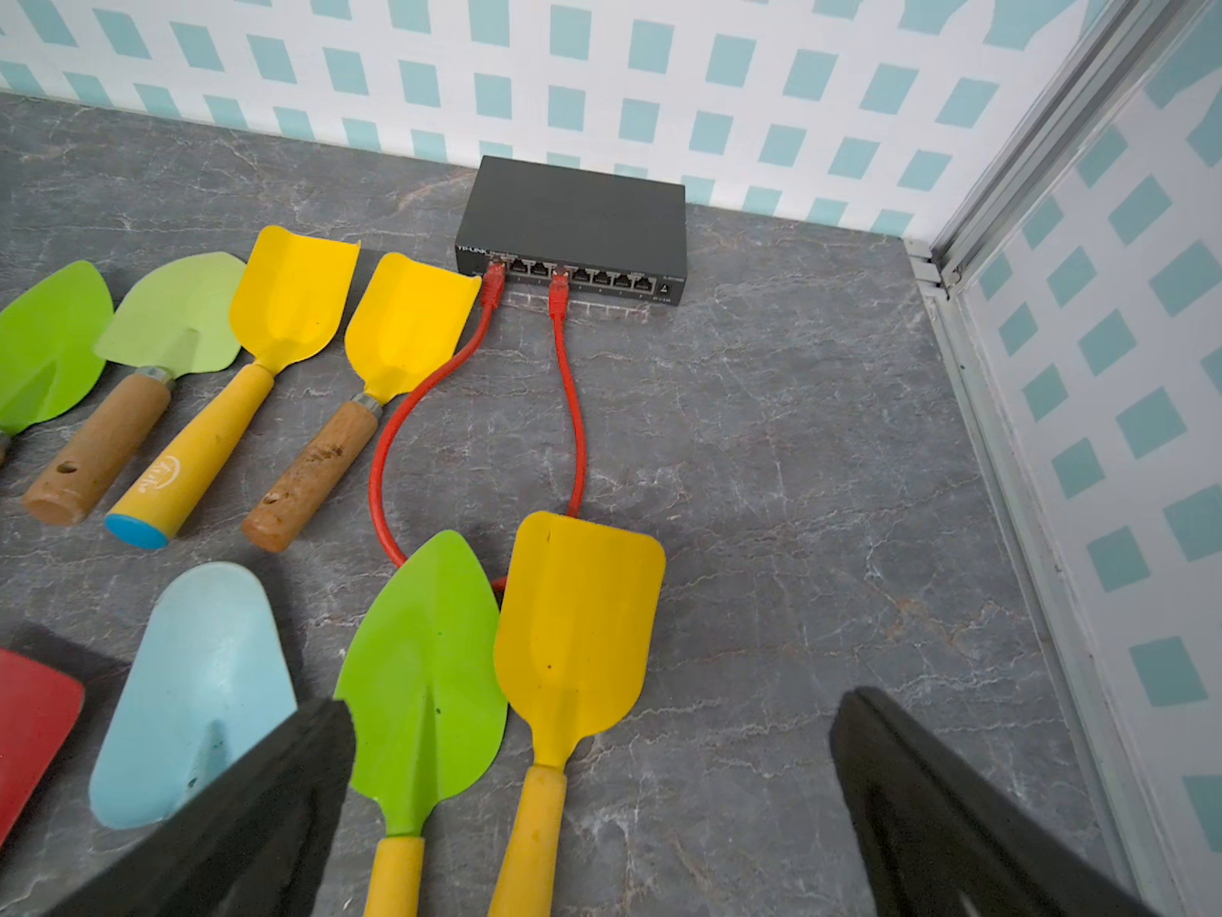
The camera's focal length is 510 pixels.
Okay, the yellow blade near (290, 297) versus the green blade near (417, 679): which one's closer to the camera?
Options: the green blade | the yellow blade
the green blade
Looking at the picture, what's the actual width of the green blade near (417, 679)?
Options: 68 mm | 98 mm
68 mm
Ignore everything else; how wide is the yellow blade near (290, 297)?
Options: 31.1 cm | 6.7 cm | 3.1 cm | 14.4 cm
6.7 cm
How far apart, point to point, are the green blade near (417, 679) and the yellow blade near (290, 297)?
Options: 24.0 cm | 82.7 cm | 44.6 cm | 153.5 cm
24.0 cm
